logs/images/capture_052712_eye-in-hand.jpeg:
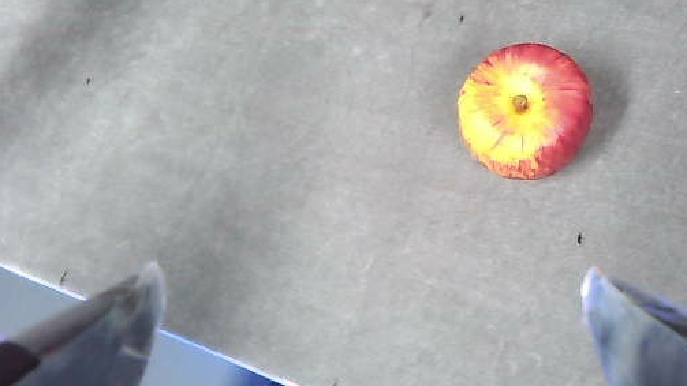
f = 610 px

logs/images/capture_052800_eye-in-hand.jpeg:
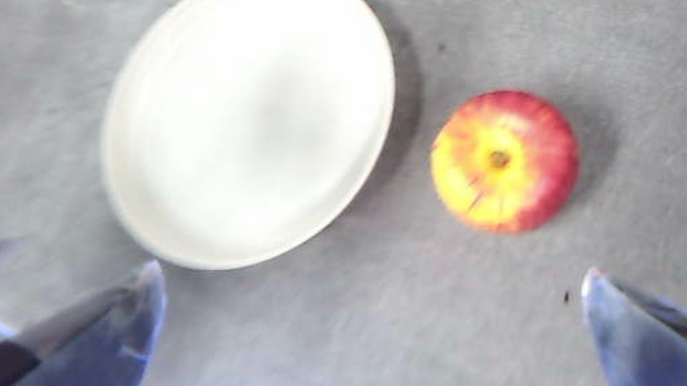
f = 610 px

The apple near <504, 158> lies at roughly 287 mm from the camera.
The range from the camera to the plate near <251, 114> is 411 mm.
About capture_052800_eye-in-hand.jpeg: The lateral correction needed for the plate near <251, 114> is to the left.
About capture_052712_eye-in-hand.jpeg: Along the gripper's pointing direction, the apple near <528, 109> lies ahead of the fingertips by 187 mm.
